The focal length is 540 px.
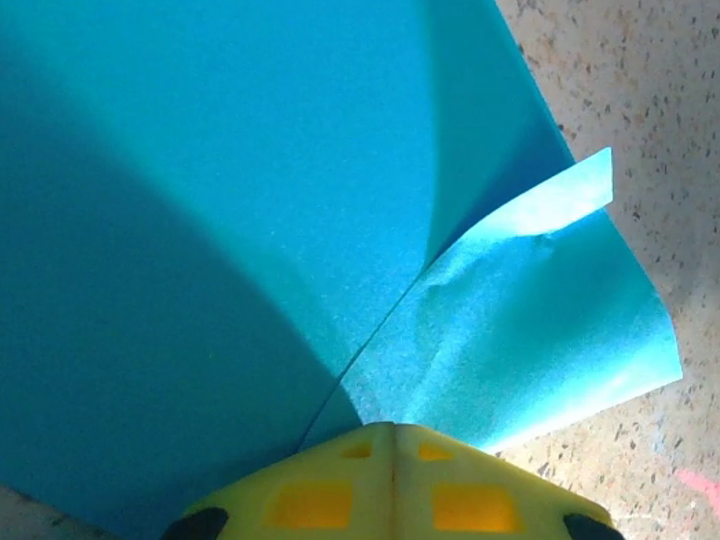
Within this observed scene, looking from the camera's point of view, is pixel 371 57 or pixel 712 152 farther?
pixel 712 152

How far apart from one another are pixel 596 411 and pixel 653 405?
0.044 meters

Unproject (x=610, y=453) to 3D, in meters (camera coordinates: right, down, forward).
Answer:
(0.070, 0.052, 0.147)

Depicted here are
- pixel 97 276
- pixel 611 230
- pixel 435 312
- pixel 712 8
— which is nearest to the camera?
pixel 97 276

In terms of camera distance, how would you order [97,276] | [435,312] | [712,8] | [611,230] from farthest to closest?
[712,8] > [611,230] > [435,312] > [97,276]

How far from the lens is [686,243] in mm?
158

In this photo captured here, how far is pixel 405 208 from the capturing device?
8.9 centimetres

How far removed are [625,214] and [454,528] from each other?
0.097 metres

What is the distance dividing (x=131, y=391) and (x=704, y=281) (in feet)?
0.575

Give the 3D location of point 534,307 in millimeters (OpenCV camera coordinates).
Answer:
(37, 8, 110)

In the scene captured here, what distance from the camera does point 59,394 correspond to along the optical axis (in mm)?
64

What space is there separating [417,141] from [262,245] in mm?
32

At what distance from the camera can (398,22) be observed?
83 millimetres

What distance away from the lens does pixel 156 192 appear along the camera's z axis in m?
0.067

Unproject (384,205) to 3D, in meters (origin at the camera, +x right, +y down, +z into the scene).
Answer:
(0.004, -0.010, 0.086)

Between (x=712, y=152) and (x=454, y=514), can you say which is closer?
(x=454, y=514)

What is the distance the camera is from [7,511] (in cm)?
6.3

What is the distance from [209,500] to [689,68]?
160mm

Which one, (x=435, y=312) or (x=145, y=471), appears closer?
(x=145, y=471)

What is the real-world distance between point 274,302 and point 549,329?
0.065m

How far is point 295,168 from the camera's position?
77 mm

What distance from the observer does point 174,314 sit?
0.070 meters

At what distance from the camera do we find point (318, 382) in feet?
0.277
